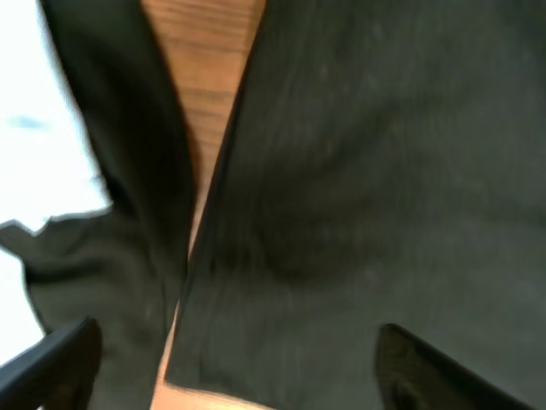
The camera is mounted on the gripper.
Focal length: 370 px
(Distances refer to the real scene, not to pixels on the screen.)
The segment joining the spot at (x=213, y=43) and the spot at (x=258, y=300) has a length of 13.2 cm.
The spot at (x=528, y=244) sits 17.4 cm from the camera.
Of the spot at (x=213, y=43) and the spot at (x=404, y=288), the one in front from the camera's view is the spot at (x=213, y=43).
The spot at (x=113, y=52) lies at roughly 14.8 cm from the camera.
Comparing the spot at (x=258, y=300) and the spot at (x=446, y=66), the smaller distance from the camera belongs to the spot at (x=446, y=66).
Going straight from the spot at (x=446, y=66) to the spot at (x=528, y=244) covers 8.9 cm.
